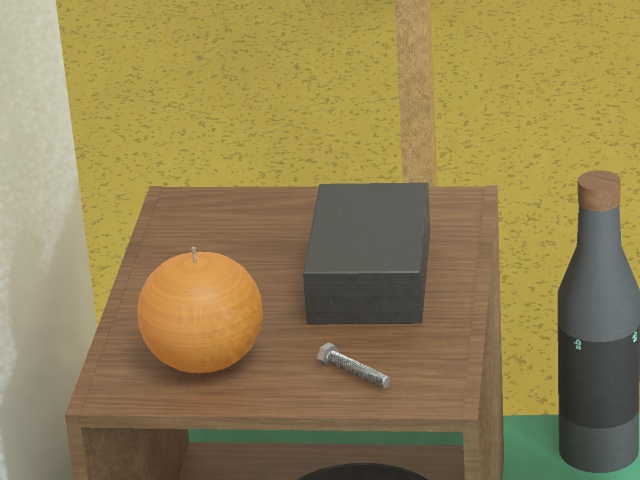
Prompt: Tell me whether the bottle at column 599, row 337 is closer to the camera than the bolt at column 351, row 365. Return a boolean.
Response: false

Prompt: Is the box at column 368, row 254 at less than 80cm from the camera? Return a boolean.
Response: false

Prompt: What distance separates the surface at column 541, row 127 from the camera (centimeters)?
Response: 382cm

